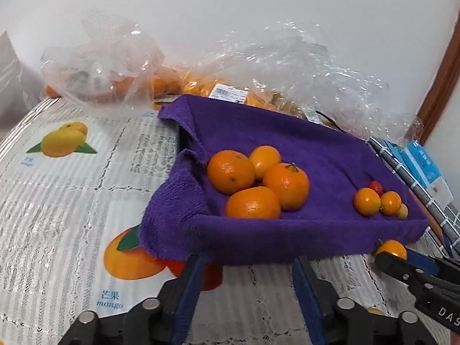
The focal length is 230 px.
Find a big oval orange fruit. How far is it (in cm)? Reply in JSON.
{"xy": [230, 169], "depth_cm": 18.1}
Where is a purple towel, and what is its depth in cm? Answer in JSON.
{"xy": [183, 220], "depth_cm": 12.3}
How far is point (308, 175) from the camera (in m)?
0.271
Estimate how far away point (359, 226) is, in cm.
17.6
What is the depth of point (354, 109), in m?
0.455
